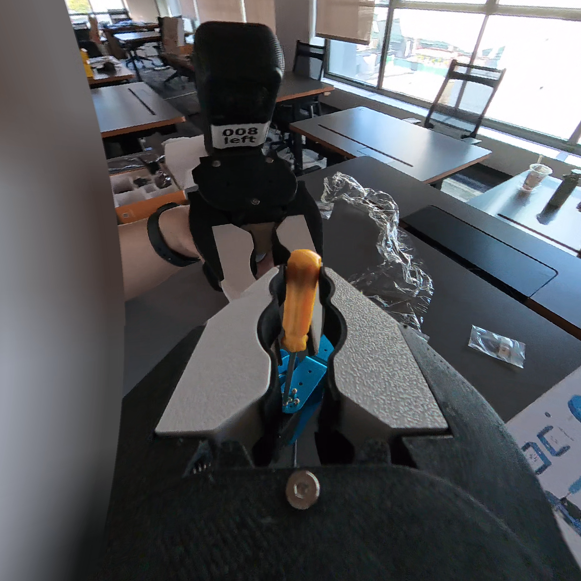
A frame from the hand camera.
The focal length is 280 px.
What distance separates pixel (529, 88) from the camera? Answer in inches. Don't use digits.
one hundred one inches
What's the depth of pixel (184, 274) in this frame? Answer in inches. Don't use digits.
nineteen inches
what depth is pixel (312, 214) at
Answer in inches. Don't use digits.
eight inches
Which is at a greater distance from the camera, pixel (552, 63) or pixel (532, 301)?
pixel (552, 63)
